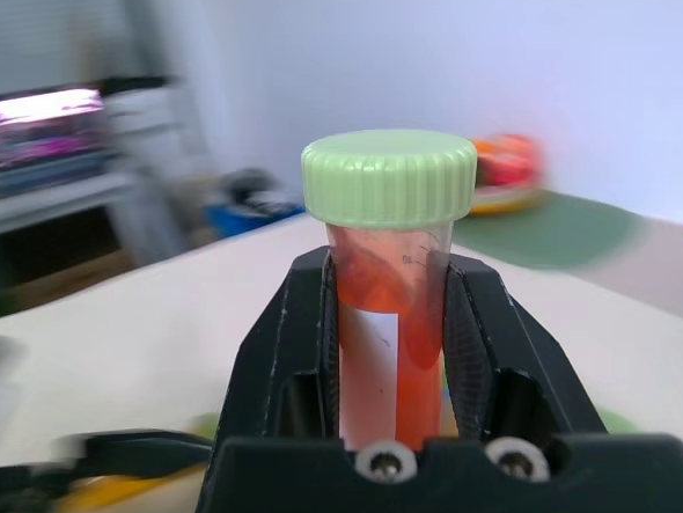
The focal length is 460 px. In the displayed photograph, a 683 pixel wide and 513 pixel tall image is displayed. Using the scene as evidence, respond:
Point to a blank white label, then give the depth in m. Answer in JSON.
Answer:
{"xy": [367, 369], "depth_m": 0.093}

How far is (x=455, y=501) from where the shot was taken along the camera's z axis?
5.1 centimetres

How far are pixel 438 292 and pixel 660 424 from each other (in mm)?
297

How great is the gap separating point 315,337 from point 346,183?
0.025 meters

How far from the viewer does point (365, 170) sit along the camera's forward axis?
0.243 feet

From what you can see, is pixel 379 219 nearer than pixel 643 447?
No

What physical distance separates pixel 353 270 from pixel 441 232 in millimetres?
17

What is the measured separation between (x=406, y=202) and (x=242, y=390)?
38 mm

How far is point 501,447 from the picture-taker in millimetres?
58

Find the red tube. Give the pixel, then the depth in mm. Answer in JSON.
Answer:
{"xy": [388, 300], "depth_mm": 87}

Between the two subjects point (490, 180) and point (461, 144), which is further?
point (490, 180)

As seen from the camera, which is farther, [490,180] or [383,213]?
[490,180]

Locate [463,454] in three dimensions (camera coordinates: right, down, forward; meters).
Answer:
(0.015, 0.024, 0.056)

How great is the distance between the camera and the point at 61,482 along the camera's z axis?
21.9 cm

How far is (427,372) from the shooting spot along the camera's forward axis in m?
0.094

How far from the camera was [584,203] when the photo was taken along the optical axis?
24.07 inches

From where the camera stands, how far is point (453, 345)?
0.286ft

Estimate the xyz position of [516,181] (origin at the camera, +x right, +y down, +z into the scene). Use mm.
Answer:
(237, -101, 624)

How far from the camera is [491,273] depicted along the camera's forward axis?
0.088 m
